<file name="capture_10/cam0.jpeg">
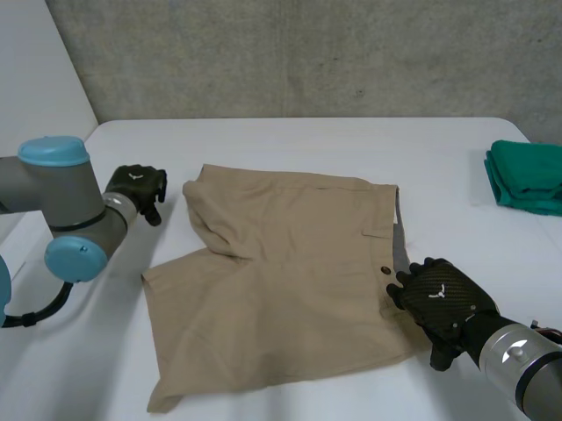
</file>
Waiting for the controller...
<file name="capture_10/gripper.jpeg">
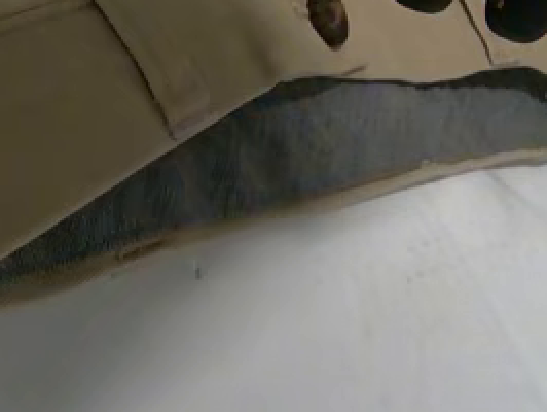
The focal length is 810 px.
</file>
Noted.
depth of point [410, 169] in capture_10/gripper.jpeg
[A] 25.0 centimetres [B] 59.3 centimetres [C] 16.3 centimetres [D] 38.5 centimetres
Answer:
A
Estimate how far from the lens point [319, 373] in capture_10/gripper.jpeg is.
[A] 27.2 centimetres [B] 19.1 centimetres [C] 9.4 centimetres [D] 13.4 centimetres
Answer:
B
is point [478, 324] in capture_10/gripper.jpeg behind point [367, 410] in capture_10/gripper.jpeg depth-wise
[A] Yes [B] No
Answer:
A
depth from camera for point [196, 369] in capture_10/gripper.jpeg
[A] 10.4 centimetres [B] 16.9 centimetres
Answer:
B
